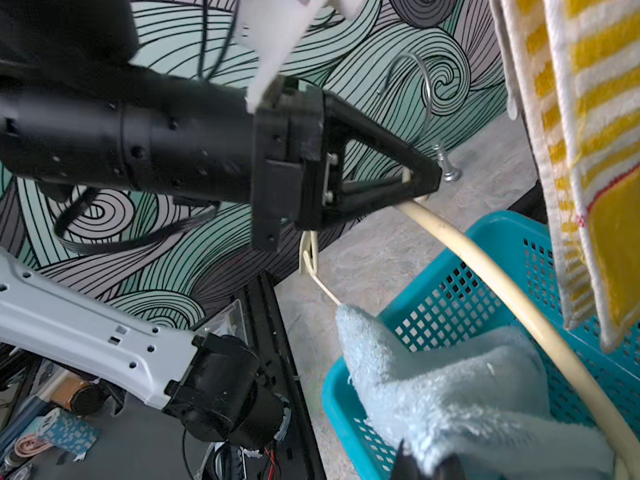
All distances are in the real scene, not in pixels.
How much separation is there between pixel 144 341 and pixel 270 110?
1.029 ft

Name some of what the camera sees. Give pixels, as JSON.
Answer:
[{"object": "hanger", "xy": [548, 335]}]

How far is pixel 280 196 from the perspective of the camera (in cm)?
19.1

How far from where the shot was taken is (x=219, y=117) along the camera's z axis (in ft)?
0.67

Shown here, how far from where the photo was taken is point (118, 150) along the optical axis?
0.20 meters

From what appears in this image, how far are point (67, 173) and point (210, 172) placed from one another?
59 mm

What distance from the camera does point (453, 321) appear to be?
1.398ft

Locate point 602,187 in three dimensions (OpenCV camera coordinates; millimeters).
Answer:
(114, -20, 136)

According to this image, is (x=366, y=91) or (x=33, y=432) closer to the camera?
(x=366, y=91)

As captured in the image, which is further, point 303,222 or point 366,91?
point 366,91

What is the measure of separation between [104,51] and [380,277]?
0.46 metres

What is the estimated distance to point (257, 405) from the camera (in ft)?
1.54

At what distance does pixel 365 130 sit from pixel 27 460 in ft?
2.74

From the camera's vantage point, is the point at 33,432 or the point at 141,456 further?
the point at 33,432

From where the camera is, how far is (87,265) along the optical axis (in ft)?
2.27

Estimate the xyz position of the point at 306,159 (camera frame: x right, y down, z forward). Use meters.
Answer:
(-0.004, -0.034, 0.185)

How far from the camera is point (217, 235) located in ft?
2.37

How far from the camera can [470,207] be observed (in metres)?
0.57
